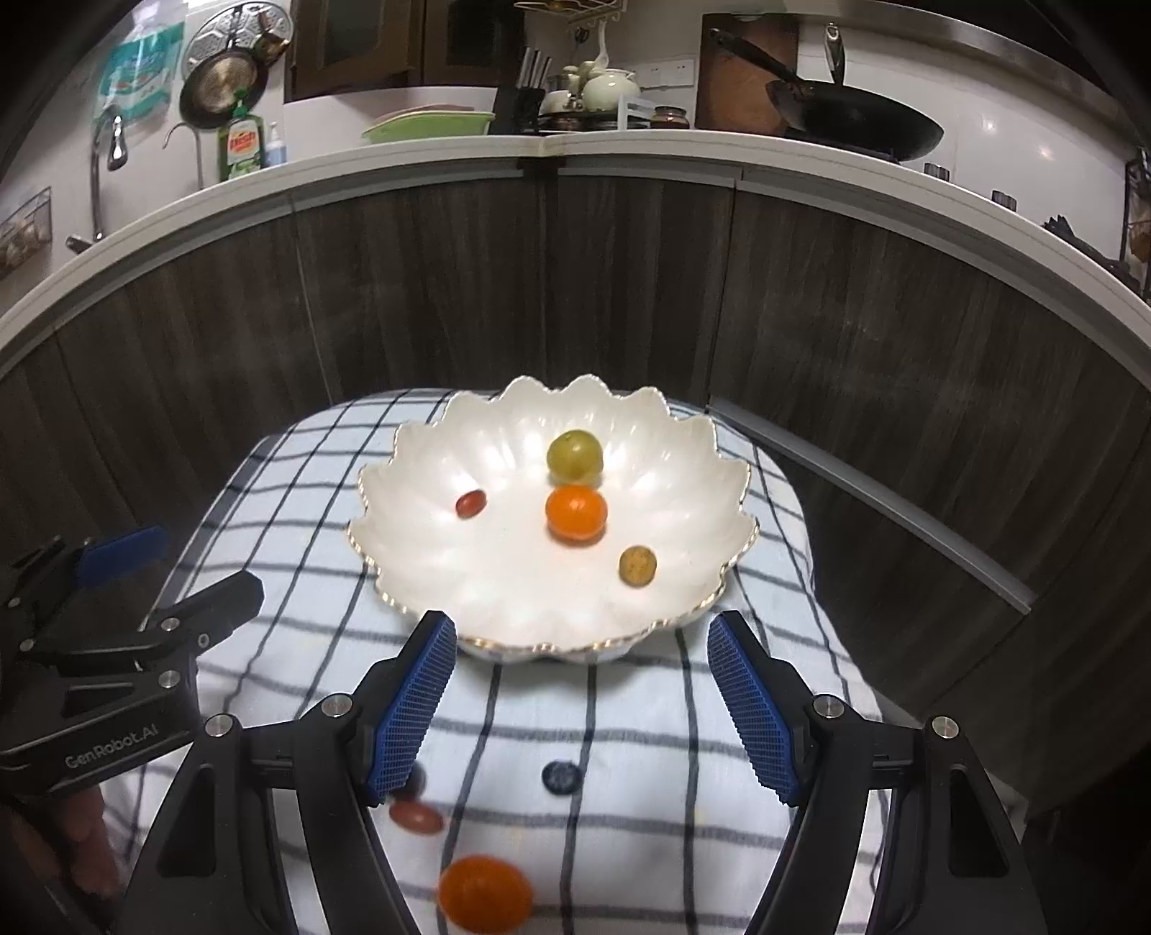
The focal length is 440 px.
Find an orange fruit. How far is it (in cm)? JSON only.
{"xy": [577, 511], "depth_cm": 31.7}
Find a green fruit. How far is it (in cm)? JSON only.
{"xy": [573, 456], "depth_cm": 35.6}
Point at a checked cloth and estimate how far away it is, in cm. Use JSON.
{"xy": [669, 838], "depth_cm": 17.7}
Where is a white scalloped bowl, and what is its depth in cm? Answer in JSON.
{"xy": [521, 595], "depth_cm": 29.8}
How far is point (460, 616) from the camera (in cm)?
27.5
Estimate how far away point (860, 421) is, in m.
0.475
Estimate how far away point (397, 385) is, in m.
0.691
